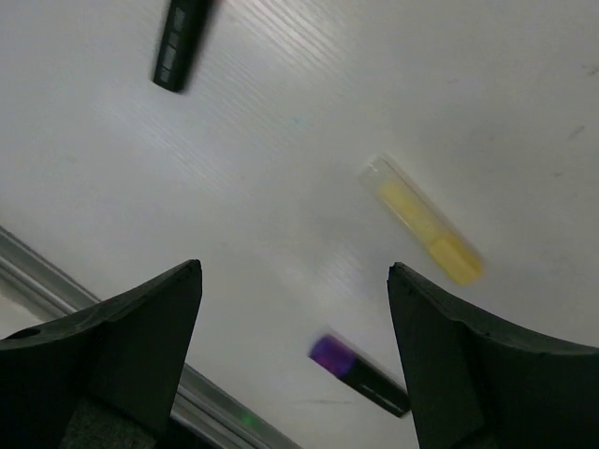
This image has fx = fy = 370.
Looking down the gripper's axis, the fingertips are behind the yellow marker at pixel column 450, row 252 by 7.1 cm.
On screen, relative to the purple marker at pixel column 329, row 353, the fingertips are higher.
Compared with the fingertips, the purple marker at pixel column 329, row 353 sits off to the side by 2.5 cm to the right.
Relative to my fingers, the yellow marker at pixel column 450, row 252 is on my right.
